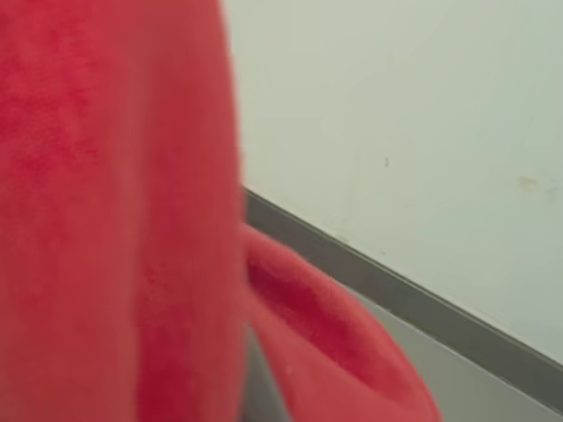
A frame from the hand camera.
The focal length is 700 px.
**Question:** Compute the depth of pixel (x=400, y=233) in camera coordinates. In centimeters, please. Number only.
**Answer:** 72.4

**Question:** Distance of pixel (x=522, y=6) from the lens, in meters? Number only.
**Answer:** 0.560

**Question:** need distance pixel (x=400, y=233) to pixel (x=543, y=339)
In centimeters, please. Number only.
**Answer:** 15.5

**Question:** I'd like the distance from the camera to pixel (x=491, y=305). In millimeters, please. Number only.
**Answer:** 693

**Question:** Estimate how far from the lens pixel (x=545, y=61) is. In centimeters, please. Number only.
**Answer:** 56.9

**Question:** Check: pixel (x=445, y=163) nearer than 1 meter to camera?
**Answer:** Yes

